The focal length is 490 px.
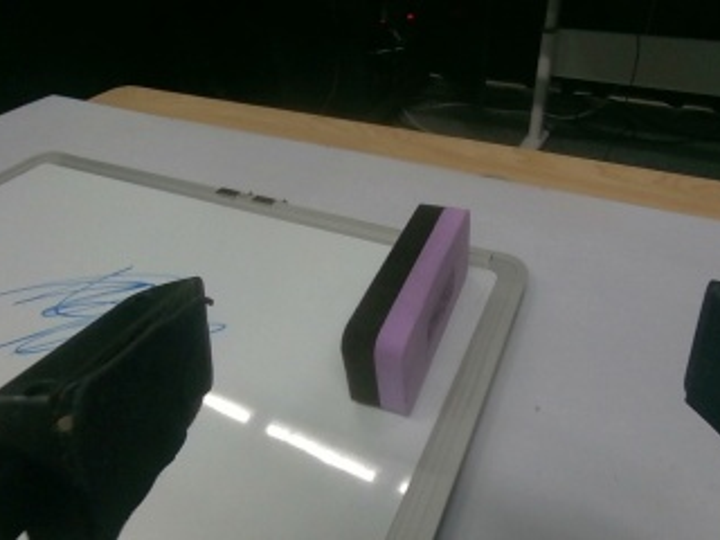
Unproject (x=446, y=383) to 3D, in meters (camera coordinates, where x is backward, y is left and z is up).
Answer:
(-0.240, -0.043, -0.056)

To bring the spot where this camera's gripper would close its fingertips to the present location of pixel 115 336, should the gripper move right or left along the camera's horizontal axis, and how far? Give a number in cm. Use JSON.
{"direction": "left", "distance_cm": 5.0}

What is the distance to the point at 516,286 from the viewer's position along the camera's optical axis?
282 millimetres

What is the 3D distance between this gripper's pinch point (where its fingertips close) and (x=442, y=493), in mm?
123

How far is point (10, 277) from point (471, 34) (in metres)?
1.821

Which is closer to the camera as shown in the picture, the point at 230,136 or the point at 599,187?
the point at 599,187

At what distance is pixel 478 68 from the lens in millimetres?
1853

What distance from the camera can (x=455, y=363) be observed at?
0.248 meters

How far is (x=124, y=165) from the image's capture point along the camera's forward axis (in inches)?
18.39

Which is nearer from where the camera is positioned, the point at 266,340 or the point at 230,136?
the point at 266,340

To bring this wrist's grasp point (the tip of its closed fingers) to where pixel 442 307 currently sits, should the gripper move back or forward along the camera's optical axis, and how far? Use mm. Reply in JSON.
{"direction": "forward", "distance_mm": 137}

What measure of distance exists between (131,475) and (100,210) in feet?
1.219

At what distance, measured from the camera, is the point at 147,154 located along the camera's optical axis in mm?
480

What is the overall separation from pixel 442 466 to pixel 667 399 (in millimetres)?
120

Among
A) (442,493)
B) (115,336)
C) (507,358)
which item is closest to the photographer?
(115,336)

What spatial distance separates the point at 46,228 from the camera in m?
0.379

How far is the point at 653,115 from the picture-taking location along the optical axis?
184.6cm

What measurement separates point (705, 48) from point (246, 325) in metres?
1.641

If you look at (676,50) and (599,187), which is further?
(676,50)

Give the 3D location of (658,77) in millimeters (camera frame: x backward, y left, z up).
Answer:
(-1439, -924, 597)

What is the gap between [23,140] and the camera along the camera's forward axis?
531 mm

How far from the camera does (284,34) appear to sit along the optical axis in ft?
4.547

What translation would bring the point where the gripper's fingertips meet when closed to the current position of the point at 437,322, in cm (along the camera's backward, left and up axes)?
(-13.3, -2.2, -2.0)

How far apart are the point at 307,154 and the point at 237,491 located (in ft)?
1.034

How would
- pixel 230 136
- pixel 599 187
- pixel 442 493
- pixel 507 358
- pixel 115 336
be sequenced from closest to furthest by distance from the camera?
pixel 115 336, pixel 442 493, pixel 507 358, pixel 599 187, pixel 230 136

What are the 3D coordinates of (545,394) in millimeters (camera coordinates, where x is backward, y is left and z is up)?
(-238, -93, -63)

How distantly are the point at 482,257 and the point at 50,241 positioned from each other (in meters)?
0.304
